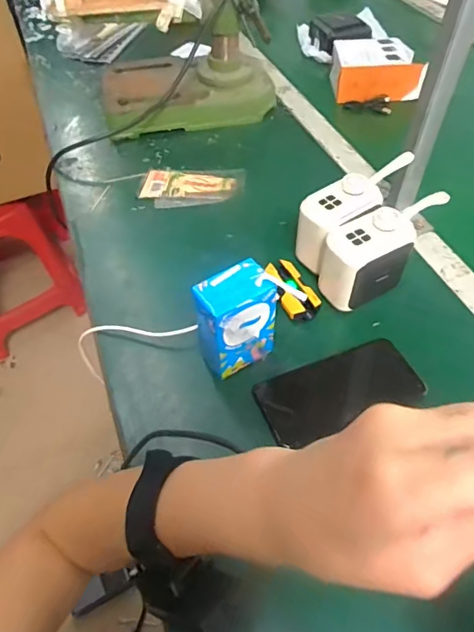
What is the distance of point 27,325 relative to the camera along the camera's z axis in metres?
1.482

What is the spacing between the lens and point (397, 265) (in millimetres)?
498

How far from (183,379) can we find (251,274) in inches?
5.42

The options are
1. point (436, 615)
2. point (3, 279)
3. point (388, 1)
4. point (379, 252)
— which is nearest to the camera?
point (436, 615)

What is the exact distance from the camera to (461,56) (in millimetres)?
461

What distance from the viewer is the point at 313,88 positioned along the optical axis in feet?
2.806

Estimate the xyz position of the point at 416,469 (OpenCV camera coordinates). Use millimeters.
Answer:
(53, 46, 139)

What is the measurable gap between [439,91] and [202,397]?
0.401m

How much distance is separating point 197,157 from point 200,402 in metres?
0.418

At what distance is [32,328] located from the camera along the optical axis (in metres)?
1.485

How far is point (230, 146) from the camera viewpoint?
2.429ft

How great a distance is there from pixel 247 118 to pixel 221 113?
0.046 meters

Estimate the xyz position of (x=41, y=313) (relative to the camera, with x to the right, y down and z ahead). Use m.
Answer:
(-0.621, -0.009, 1.481)

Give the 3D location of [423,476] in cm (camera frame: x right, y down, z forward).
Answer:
(5.5, 4.7, 13.7)

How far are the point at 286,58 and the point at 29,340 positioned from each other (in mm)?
1112

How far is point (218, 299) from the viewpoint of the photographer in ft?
1.324

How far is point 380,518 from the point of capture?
0.144 m

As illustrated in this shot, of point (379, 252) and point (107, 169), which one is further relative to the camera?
point (107, 169)

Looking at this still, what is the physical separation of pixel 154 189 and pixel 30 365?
1019 millimetres

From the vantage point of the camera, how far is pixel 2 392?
1.426 metres

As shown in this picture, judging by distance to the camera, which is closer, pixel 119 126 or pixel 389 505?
pixel 389 505

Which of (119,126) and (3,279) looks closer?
(119,126)

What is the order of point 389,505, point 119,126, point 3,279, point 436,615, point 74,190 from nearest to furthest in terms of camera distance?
point 389,505 < point 436,615 < point 74,190 < point 119,126 < point 3,279
